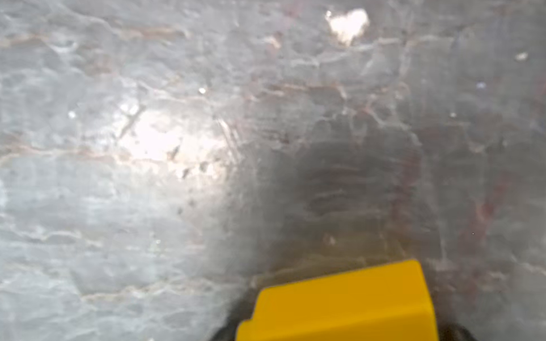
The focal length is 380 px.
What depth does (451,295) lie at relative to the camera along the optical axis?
9.0 centimetres

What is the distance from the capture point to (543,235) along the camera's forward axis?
0.080 metres

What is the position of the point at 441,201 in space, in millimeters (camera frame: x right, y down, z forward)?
(38, 7, 81)

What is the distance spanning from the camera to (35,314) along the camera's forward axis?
0.110 meters

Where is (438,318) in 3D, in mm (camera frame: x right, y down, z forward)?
(41, 34, 92)

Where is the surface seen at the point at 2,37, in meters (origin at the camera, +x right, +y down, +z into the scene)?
(-0.052, -0.025, 0.085)

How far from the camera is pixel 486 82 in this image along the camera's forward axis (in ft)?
0.231

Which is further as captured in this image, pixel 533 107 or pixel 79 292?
pixel 79 292

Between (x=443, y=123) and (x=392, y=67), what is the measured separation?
0.016 m

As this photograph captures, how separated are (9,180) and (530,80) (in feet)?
0.373

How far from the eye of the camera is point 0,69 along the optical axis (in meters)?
0.088

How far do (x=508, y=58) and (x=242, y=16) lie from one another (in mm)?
54

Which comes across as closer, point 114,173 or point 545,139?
point 545,139

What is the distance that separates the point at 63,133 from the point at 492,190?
0.094m

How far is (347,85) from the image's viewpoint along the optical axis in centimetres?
7.6

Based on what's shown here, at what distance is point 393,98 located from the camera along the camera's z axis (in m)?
0.075

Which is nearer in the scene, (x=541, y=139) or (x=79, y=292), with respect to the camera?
(x=541, y=139)

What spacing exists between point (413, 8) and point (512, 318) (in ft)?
0.245

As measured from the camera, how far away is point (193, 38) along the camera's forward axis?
78mm

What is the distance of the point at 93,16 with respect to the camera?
8.0 cm
